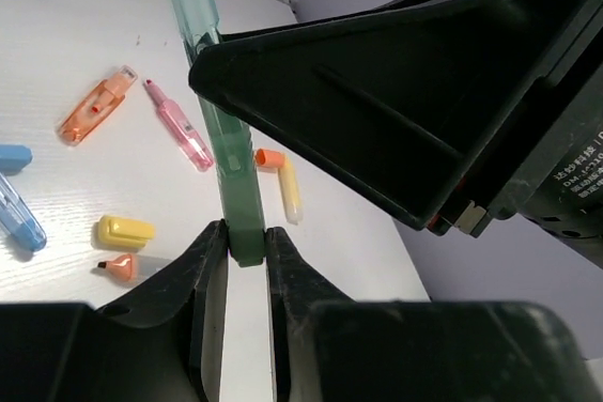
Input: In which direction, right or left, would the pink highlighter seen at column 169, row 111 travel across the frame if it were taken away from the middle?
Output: left
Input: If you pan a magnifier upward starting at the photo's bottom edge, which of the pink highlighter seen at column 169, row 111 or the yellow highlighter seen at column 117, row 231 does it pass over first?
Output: the yellow highlighter
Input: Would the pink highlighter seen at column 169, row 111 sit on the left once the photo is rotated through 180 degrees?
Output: no
